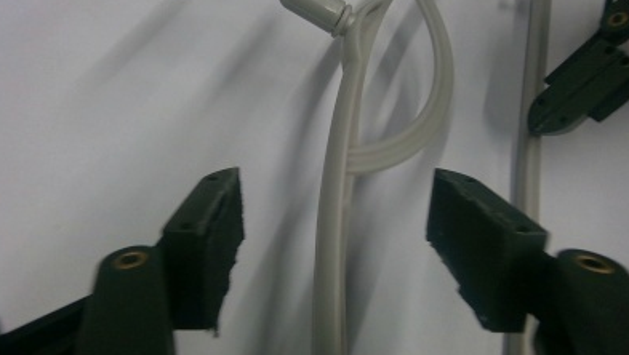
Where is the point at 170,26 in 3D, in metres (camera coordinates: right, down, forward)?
(-0.082, -0.086, 0.193)

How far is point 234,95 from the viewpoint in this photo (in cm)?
17.3

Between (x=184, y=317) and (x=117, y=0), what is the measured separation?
0.207 meters

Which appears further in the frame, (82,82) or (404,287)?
(82,82)

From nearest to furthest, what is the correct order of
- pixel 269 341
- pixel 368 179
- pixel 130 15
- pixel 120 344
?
pixel 120 344, pixel 269 341, pixel 368 179, pixel 130 15

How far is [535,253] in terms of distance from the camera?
2.75 inches

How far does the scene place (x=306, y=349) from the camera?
0.398 ft

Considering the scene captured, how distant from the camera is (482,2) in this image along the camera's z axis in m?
0.227

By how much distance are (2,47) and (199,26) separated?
0.101m

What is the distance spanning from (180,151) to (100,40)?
0.088 metres

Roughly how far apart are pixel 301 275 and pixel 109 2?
0.193 metres

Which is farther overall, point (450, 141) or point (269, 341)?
point (450, 141)

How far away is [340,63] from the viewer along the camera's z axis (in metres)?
0.190

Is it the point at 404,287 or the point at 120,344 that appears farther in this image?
the point at 404,287

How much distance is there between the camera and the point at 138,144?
0.155m

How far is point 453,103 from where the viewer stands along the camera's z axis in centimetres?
18.4

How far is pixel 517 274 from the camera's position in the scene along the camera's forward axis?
7.1 cm

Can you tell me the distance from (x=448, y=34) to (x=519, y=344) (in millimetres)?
172

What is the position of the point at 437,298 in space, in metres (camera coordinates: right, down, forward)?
(0.047, 0.047, 0.135)

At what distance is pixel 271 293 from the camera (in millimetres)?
130

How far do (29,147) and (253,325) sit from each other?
0.126 meters

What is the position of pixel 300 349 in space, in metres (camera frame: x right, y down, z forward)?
(-0.005, 0.060, 0.122)

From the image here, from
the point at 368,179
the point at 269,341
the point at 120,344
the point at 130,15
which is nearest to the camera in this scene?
the point at 120,344
